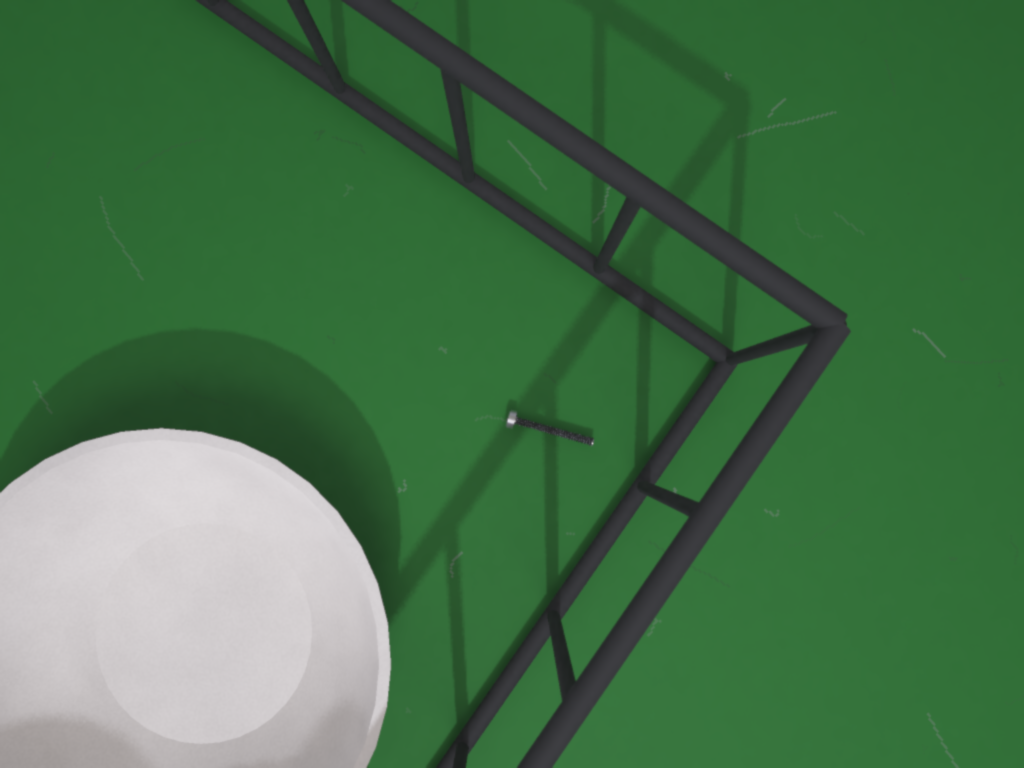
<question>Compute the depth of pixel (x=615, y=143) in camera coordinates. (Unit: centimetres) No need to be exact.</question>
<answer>25</answer>
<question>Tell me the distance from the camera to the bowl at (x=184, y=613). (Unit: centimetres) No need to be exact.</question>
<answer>24</answer>
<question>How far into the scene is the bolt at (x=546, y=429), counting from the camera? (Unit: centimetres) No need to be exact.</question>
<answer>24</answer>
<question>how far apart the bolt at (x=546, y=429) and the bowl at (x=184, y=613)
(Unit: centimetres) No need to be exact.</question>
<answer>12</answer>
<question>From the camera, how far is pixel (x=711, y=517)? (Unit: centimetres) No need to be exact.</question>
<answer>16</answer>
